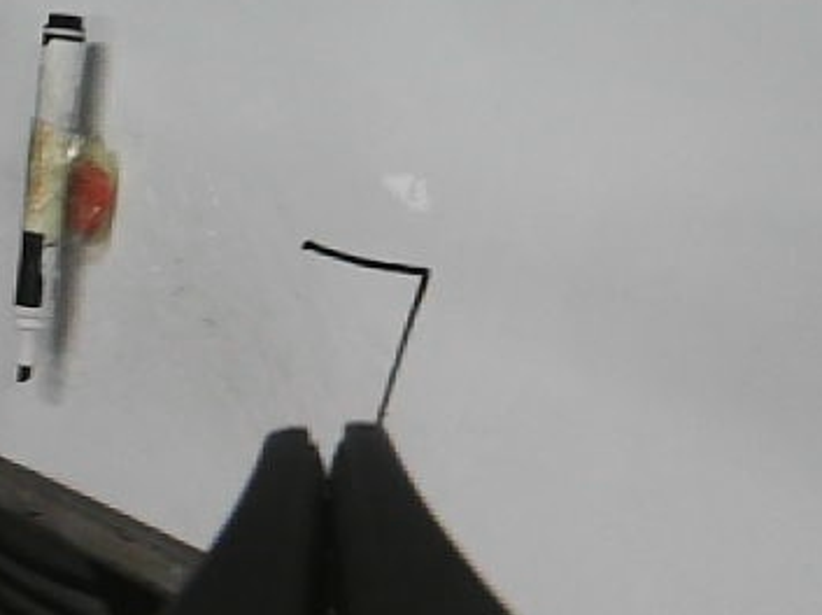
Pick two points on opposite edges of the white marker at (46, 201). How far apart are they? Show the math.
True size ≈ 13.8 cm
Endpoints: (26, 379), (68, 16)
Size in pixels = √((68 - 26)² + (379 - 16)²) = 365 px
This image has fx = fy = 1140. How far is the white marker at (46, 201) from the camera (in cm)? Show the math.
Distance = focal length · true size / size in pixels = 1140 · 13.8 / 365 = 43.1 cm
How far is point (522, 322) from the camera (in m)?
0.34
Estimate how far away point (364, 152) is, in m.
0.37
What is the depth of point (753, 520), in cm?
30.1
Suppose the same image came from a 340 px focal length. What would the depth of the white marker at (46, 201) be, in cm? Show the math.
Distance = focal length · true size / size in pixels = 340 · 13.8 / 365 = 12.9 cm
